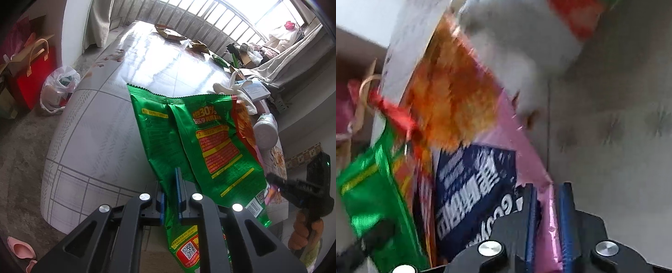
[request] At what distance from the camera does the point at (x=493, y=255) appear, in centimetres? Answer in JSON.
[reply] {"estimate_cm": 7.8}
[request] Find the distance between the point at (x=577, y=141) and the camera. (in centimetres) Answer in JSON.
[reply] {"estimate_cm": 15.0}
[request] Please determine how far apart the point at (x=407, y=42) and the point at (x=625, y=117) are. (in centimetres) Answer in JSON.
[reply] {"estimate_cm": 35.6}
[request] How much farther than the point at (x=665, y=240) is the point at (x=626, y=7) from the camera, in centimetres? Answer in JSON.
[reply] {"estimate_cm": 3.9}
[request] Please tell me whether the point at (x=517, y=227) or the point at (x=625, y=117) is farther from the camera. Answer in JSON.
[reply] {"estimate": "point at (x=625, y=117)"}
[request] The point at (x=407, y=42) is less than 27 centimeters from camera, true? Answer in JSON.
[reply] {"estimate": false}
